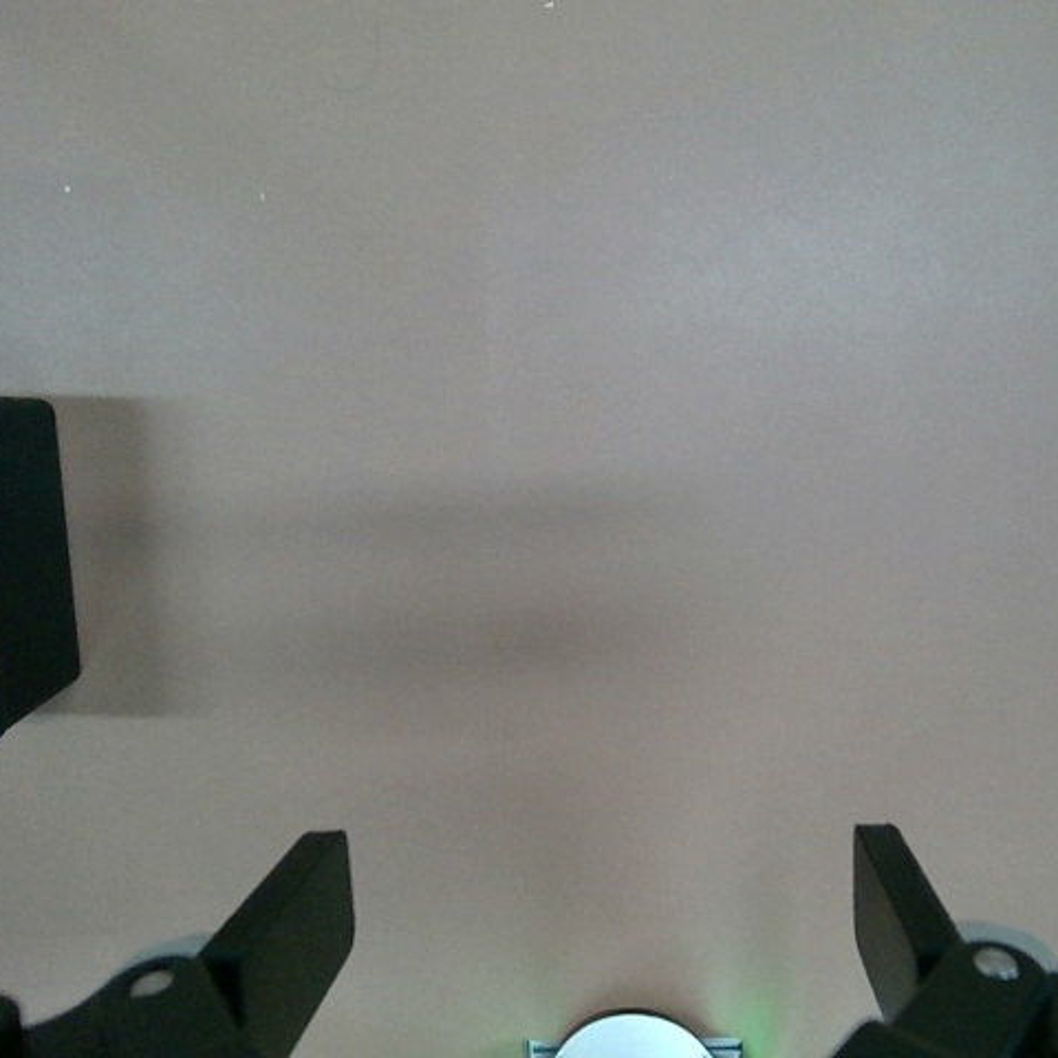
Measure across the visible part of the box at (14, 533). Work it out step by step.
Actual span ~ 22.7 cm
Edges: (14, 397), (14, 724)
Span in pixels = 724 - 397 = 327 px
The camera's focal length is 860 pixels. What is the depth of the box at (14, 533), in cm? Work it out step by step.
Distance = focal length * actual span / span in pixels = 860 * 22.7 / 327 = 59.7 cm
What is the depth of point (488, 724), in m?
0.680
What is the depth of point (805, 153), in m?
0.594
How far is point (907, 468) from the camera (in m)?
0.634
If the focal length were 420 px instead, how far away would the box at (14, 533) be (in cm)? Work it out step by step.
Distance = focal length * actual span / span in pixels = 420 * 22.7 / 327 = 29.2 cm
